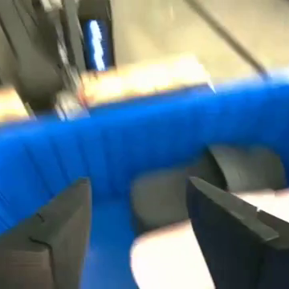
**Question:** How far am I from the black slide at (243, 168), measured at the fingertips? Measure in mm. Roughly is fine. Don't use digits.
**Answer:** Two hundred ninety-one millimetres.

